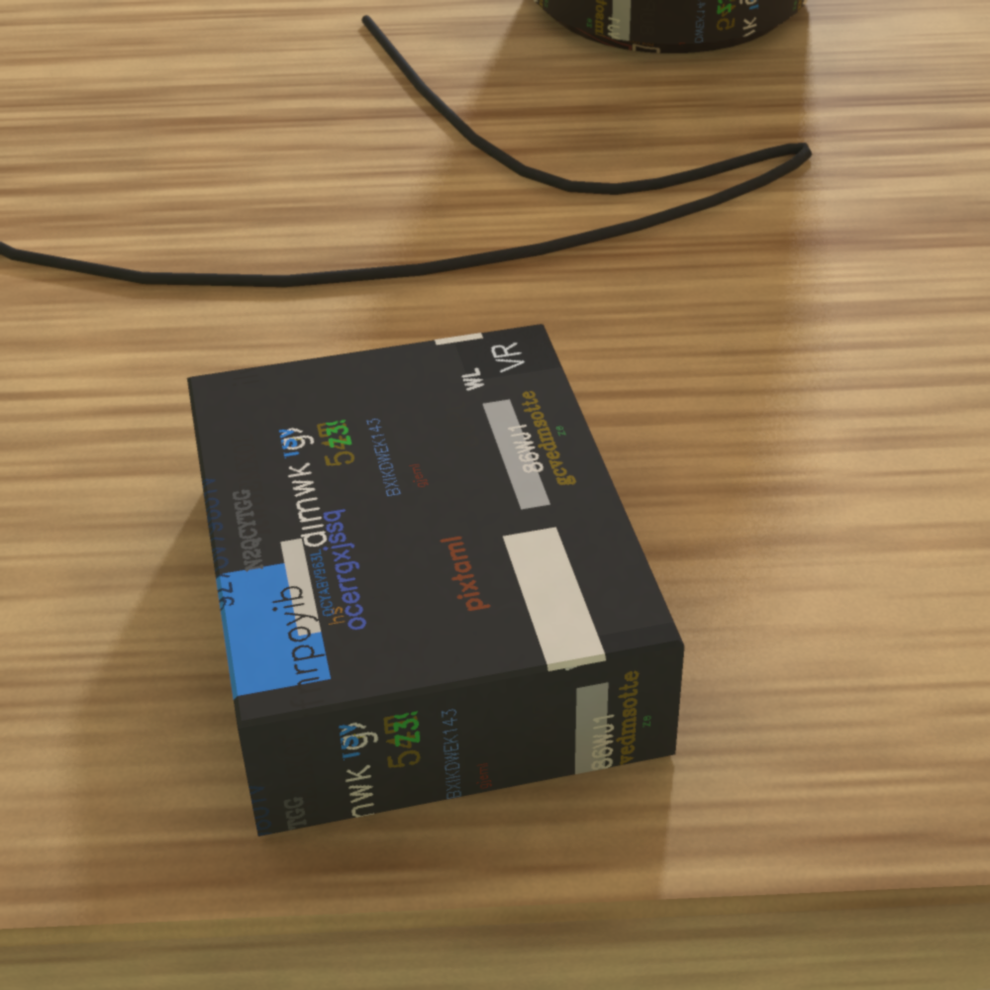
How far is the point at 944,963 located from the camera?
273 mm

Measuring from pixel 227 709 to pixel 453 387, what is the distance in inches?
2.98

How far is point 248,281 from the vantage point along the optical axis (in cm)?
39.3

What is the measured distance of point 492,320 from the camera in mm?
382

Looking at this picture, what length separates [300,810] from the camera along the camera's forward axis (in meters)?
0.268

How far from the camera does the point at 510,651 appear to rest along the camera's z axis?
0.860ft

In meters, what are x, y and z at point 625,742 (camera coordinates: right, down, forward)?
(0.022, 0.042, 0.276)

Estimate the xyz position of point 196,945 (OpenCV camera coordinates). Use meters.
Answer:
(-0.048, 0.073, 0.261)

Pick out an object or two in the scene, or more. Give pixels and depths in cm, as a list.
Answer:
- box [426, 579]: 27.5 cm

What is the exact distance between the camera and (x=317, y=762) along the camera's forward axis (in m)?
0.262

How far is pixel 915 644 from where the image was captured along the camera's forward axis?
0.301m

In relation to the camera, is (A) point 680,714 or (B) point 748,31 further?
(B) point 748,31

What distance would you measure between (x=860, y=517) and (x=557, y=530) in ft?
0.253

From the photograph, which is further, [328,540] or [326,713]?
[328,540]

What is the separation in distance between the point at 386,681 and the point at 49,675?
7.8cm

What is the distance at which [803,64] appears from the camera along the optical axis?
18.78 inches

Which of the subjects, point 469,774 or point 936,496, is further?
point 936,496

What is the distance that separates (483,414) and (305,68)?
0.697 ft
